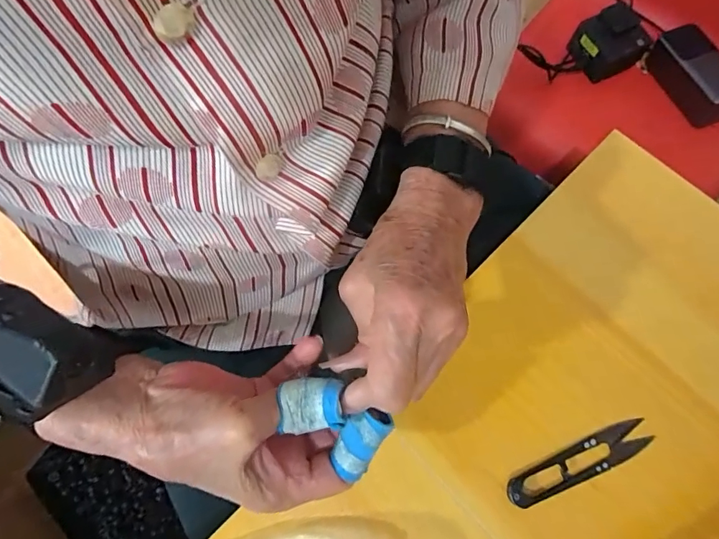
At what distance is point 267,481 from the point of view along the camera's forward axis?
0.724ft

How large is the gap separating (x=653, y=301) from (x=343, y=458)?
0.816 feet

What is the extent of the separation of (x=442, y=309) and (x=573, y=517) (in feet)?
0.606

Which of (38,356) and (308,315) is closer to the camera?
(38,356)

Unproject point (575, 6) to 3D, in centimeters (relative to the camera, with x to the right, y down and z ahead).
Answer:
(31.2, -37.9, 62.3)

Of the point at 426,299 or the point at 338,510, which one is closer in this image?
the point at 426,299

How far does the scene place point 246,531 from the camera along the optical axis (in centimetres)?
29.5

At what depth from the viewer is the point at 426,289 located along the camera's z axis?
20.3 centimetres

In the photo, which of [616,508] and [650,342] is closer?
[616,508]

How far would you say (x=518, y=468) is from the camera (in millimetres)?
288

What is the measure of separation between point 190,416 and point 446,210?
0.164m

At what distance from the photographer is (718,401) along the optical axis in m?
0.289

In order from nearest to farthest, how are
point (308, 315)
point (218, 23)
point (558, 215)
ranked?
point (218, 23)
point (558, 215)
point (308, 315)

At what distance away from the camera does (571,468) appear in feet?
0.926

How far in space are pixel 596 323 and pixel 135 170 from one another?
30.4 cm

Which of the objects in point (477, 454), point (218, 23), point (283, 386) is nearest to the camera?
point (218, 23)

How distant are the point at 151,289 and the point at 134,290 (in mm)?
11

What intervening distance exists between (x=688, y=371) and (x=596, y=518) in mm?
119

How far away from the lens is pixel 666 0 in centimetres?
66.3

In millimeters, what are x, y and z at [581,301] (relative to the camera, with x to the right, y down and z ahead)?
(164, 24, 318)

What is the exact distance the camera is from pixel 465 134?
249 mm

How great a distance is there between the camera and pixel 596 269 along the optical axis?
1.062 feet

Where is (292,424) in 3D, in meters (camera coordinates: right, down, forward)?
(-0.033, 0.077, 0.223)
